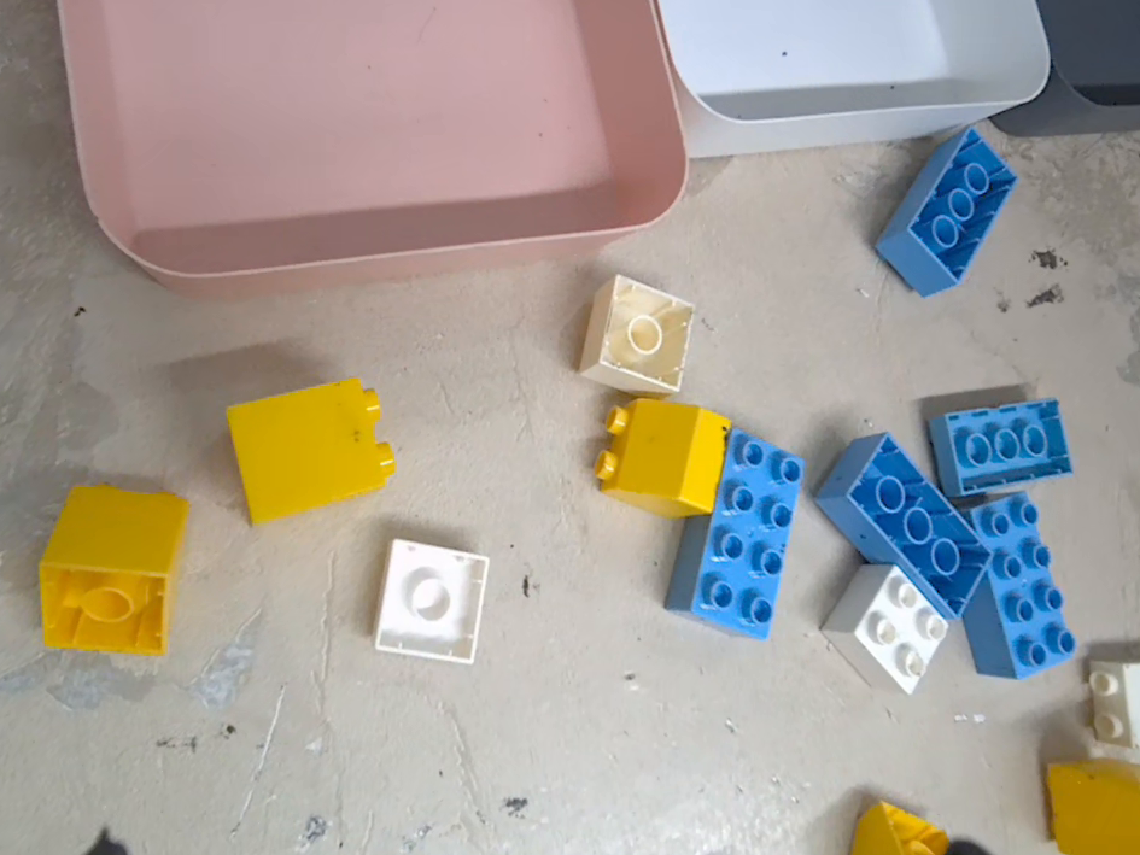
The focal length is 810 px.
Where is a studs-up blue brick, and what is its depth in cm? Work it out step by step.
Location: (735, 542)
Opposite edges: (716, 625), (757, 439)
Span in the image = sqrt((757 - 716)^2 + (625 - 439)^2) = 190 px
Actual span: about 6.4 cm
Depth = focal length * actual span / span in the image = 810 * 6.4 / 190 = 27.3 cm
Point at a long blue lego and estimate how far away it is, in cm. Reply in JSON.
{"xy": [959, 189], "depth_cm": 34.1}
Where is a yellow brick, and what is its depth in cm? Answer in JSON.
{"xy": [107, 567], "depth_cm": 21.1}
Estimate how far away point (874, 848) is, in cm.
29.1
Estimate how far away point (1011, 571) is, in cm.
32.1
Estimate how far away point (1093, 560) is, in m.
0.362
